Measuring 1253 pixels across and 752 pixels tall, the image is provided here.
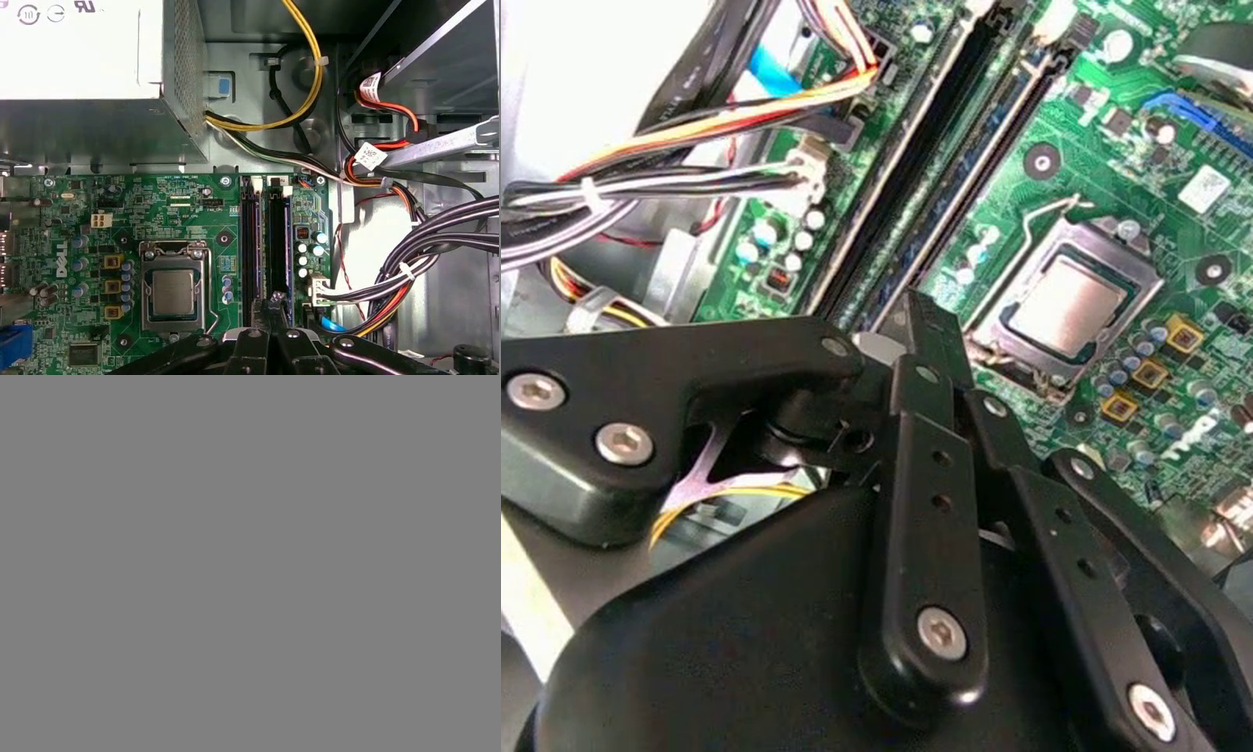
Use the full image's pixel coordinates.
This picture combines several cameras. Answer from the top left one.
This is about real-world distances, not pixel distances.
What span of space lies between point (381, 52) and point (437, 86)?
0.040 metres

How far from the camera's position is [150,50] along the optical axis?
0.311 ft

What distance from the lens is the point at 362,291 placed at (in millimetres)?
189

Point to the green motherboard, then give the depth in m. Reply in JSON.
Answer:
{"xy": [196, 204], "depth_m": 0.235}

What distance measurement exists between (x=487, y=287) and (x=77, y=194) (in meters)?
0.340

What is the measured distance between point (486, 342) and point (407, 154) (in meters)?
0.217

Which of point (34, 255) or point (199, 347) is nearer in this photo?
point (199, 347)

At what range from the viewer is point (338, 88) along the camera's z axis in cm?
24.8

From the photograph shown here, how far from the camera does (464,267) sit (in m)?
0.257

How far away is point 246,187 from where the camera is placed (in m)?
0.233

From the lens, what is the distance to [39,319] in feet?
0.741

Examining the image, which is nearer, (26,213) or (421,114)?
(26,213)

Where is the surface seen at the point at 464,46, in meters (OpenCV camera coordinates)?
(0.098, -0.066, 0.139)

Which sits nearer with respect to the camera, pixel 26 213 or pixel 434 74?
pixel 434 74

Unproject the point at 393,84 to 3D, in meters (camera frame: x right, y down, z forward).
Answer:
(0.087, -0.064, 0.183)

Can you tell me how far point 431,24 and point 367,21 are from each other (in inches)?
3.61

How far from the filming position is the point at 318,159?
9.83 inches

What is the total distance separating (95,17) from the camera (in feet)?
0.310

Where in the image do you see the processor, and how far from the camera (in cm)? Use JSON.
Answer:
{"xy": [173, 295], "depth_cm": 22.4}
